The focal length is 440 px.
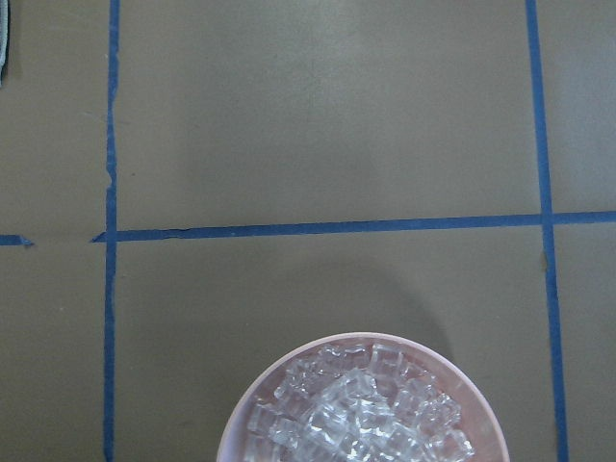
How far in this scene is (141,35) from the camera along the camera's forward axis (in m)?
0.426

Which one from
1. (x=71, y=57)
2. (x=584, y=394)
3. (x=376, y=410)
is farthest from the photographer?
(x=71, y=57)

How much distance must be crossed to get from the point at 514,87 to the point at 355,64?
0.148 meters

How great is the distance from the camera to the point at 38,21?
430 mm

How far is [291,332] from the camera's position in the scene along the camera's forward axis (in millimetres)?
404

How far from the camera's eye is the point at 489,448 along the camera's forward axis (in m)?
0.333

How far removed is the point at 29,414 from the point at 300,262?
0.285 metres

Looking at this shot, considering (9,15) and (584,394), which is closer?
(584,394)

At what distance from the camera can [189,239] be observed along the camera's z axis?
412 millimetres

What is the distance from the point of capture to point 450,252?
15.92 inches

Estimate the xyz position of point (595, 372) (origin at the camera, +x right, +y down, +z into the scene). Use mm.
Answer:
(254, 128, 394)

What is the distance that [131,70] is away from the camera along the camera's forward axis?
42.4 cm

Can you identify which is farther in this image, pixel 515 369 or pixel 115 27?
pixel 115 27

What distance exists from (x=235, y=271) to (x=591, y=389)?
33.5cm

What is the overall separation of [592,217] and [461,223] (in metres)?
0.118

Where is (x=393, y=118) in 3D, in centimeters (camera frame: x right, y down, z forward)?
(7.8, -10.3, 41.3)

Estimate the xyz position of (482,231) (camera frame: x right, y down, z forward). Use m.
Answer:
(0.158, 0.002, 0.405)

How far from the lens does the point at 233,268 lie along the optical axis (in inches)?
16.11

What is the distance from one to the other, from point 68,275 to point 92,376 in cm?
9.6

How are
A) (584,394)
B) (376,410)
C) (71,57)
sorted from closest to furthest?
(376,410)
(584,394)
(71,57)

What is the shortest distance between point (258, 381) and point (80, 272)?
20.5 cm

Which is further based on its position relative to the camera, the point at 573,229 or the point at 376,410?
the point at 573,229

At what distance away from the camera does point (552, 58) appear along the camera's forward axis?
1.353ft
